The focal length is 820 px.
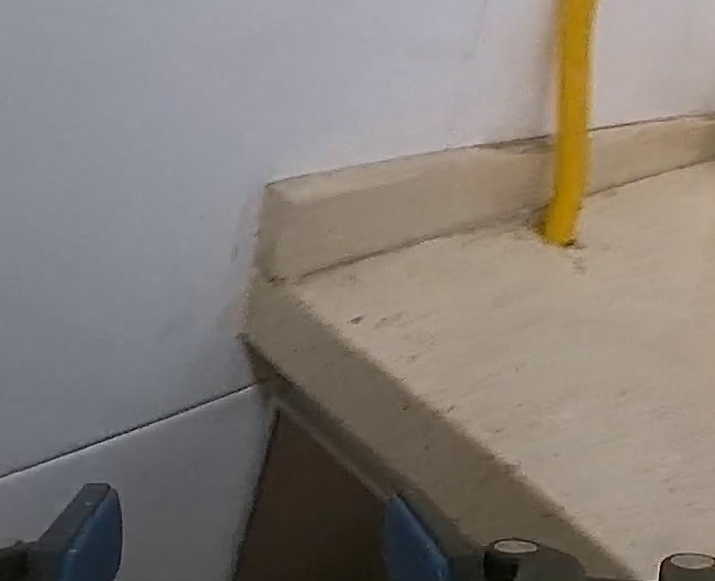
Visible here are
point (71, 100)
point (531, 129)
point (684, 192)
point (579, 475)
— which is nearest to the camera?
point (71, 100)

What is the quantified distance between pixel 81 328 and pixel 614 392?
22.1 cm

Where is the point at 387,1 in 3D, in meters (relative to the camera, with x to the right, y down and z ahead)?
(0.015, -0.120, 0.328)

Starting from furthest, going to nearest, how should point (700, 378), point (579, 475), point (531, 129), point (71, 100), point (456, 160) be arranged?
point (531, 129) > point (456, 160) > point (700, 378) > point (579, 475) > point (71, 100)

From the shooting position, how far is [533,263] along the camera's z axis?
42.1cm

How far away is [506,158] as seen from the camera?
1.419 feet

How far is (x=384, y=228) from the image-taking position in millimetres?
381

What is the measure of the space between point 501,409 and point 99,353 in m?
0.16

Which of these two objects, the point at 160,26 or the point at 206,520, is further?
the point at 206,520

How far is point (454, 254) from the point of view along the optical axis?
406 mm

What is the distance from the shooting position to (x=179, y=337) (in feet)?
1.13

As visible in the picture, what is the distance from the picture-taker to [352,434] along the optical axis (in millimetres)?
335

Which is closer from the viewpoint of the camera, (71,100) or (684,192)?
(71,100)

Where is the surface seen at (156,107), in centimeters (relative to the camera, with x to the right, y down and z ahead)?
(-6.9, -6.4, 27.5)

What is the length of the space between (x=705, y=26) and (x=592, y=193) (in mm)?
196

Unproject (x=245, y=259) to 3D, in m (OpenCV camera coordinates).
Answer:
(-0.048, -0.013, 0.350)

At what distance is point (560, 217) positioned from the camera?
443mm

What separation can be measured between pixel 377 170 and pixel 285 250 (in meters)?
0.06

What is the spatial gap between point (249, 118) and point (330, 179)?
57 mm

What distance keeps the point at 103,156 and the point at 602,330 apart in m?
0.24

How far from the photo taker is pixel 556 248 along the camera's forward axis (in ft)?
1.45

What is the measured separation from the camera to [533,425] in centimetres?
30.5

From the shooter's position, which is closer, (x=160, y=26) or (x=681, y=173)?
(x=160, y=26)
